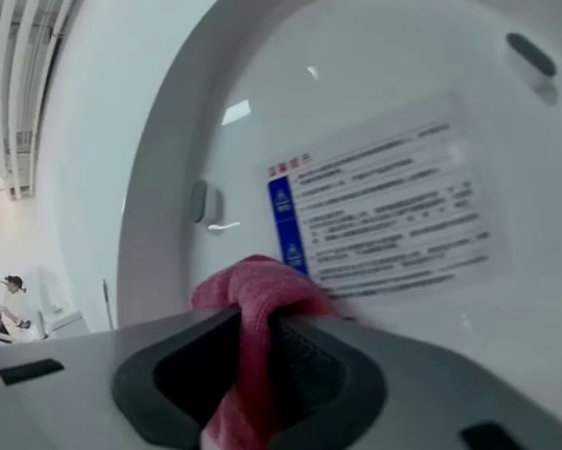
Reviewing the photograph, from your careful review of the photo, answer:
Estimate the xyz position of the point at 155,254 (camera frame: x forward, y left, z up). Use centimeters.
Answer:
(16.5, 11.1, -2.8)

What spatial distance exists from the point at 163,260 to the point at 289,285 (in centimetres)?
12.9

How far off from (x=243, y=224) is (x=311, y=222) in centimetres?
5.4

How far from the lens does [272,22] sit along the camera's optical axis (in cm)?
14.3

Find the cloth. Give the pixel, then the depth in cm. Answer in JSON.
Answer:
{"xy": [265, 289], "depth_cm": 10.5}

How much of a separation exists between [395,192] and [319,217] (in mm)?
50

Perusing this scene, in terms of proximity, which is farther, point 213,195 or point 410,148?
point 213,195

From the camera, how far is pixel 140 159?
0.476 feet

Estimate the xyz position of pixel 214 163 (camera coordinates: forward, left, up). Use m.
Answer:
(0.171, 0.058, 0.054)

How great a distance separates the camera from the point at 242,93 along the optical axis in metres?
0.159

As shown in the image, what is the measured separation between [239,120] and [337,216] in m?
0.113

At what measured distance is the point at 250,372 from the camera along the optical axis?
0.313 feet

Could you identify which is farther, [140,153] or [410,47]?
[140,153]

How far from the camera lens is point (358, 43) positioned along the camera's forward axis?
0.386 feet

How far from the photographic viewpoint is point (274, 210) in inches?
5.93

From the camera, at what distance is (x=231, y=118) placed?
0.539 feet

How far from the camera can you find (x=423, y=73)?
0.337 feet
